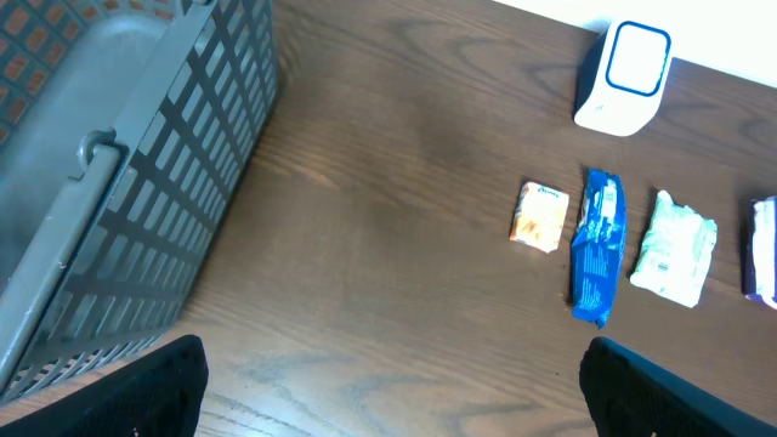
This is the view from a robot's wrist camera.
Operator: Actual length of the blue packet located at column 600, row 238, please.
Robot: roughly 185 mm
Operator: depth from camera for the blue packet located at column 600, row 238
Robot: roughly 472 mm
Operator: Estimate the real-world distance between the blue packet located at column 600, row 238 and the white barcode scanner located at column 624, row 68.
Robot: roughly 214 mm
